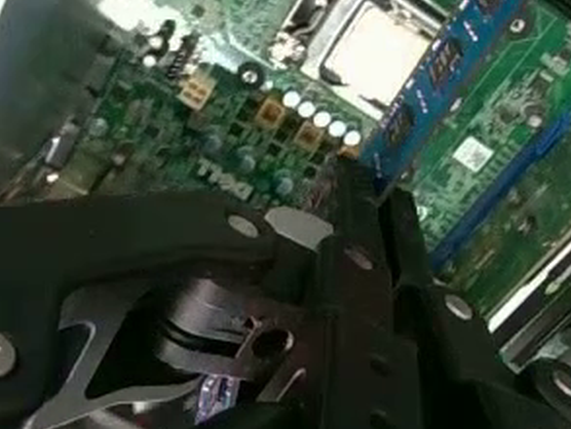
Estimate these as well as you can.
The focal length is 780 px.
Q1. Is the processor socket at pixel [369, 43] less than 20cm out from the lens?
A1. No

Q2. Not the pixel distance, the real one: how far is the processor socket at pixel [369, 43] from point [503, 394]? Tell me briefly.
A2. Around 22.0cm, point to point.

Q3. I'd like the distance from the camera to point [503, 394]. Answer in a sentence.
A3. It's 10.1cm away.

Q4. Depth check: is point [219, 166] in front of point [151, 219] from the camera's point of view?
A4. No

Q5. Of point [336, 426] and point [193, 344], which has the smaller depth? Answer in a sentence.
A5. I'd say point [336, 426].

Q6. quick q: point [542, 151] under 17cm from the cam?
A6. No

